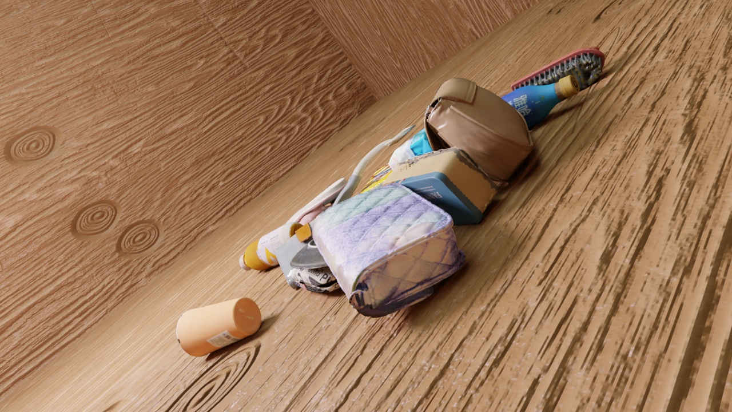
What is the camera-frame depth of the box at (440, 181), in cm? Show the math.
Edge pixels: (394, 167), (482, 218)
Actual size across the view ≈ 13.3 cm
Apparent size = √((482 - 394)² + (218 - 167)²) = 102 px
Focal length ≈ 520 px
Depth = focal length × actual size / apparent size = 520 × 13.3 / 102 = 67.8 cm
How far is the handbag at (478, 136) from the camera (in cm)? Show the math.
Edge pixels: (429, 104), (529, 154)
Actual size across the view ≈ 15.6 cm
Apparent size = √((529 - 429)² + (154 - 104)²) = 112 px
Depth = focal length × actual size / apparent size = 520 × 15.6 / 112 = 72.4 cm
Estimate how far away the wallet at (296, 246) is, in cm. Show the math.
Edge pixels: (329, 203), (296, 289)
Actual size across the view ≈ 15.7 cm
Apparent size = √((329 - 296)² + (289 - 203)²) = 92 px
Depth = focal length × actual size / apparent size = 520 × 15.7 / 92 = 88.7 cm
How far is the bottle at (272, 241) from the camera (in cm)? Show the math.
Edge pixels: (238, 261), (301, 225)
Actual size across the view ≈ 15.2 cm
Apparent size = √((301 - 238)² + (261 - 225)²) = 73 px
Depth = focal length × actual size / apparent size = 520 × 15.2 / 73 = 108.3 cm
